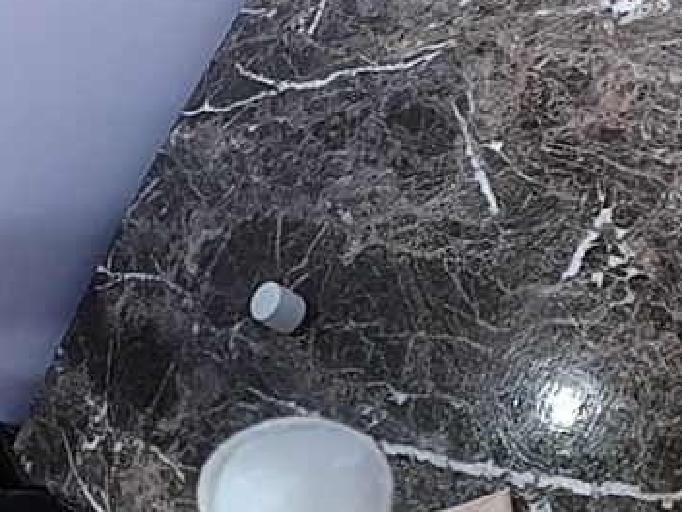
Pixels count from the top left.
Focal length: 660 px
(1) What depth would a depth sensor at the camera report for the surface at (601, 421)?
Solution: 24.7cm
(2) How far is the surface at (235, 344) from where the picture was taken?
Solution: 40.6cm
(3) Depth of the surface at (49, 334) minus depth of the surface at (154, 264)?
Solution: 8.9cm
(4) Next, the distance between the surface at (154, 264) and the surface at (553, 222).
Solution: 32.4cm
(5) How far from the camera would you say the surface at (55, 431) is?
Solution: 50.7cm
